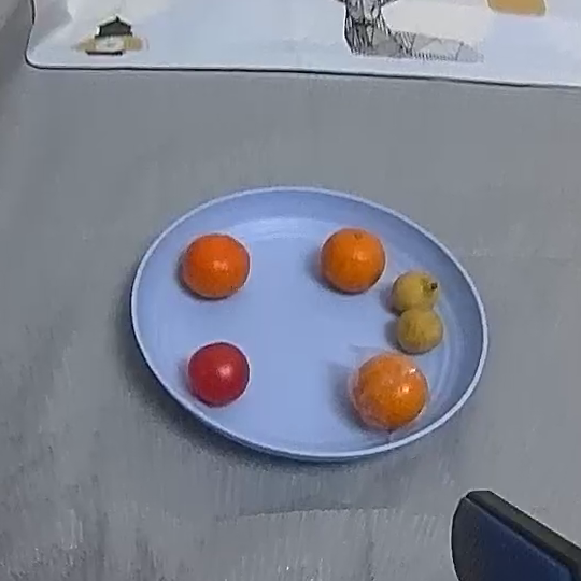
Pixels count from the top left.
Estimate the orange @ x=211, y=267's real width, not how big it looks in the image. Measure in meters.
That'd be about 0.039 meters.
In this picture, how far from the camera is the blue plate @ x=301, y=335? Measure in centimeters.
About 44.8 centimeters.
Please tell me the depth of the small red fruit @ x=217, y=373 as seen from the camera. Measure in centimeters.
I'd estimate 40.5 centimeters.
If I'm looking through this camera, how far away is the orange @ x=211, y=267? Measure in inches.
That's 17.9 inches.
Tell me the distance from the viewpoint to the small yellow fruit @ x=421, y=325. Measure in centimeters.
Estimated at 43.3 centimeters.
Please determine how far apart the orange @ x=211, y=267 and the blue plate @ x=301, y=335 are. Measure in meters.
About 0.064 meters.
